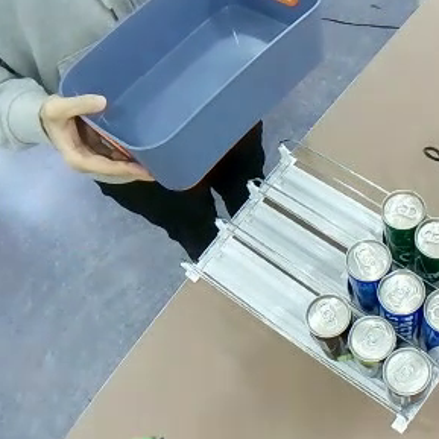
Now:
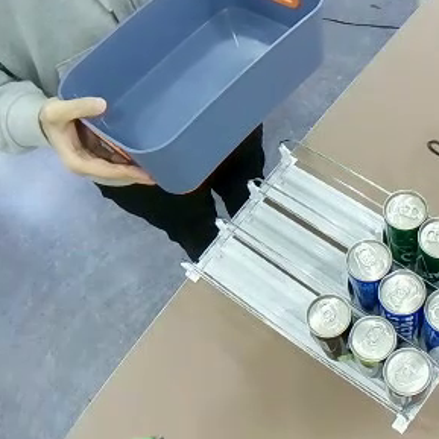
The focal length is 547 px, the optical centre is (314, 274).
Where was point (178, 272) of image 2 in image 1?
[178, 272]
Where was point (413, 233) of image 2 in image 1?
[411, 233]
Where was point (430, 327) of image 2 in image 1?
[429, 327]
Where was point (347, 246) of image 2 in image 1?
[346, 246]
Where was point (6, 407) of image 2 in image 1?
[6, 407]
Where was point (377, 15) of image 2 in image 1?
[377, 15]
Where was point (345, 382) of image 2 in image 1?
[344, 381]
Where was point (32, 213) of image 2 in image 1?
[32, 213]
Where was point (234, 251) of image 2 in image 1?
[234, 251]
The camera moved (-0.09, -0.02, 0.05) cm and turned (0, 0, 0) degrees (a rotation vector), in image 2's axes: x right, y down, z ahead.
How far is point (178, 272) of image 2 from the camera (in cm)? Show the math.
Same point in image 1: (178, 272)
Lens distortion: small
Corrected for the turn = (178, 272) rotated by (0, 0, 0) degrees = (178, 272)
Disparity in x = 178 - 178 = 0 px, too small to triangulate
Depth ≈ 181.2 cm
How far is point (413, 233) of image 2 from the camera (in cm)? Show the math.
Same point in image 1: (411, 233)
Lens distortion: small
Corrected for the turn = (411, 233) rotated by (0, 0, 0) degrees = (411, 233)
Disparity in x = 411 - 413 = -2 px, too small to triangulate
Depth ≈ 61.2 cm
